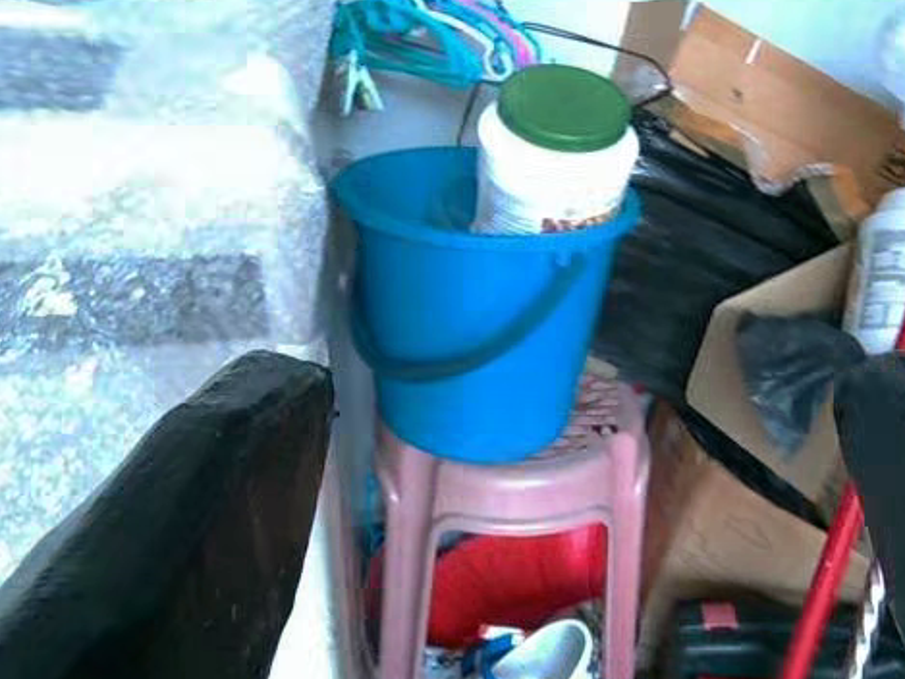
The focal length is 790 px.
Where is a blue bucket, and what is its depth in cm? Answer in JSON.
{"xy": [493, 361], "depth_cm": 68.4}
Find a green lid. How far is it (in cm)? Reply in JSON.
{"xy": [560, 108], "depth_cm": 62.7}
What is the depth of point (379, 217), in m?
0.654
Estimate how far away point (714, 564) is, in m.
0.917
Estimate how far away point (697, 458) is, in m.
0.919
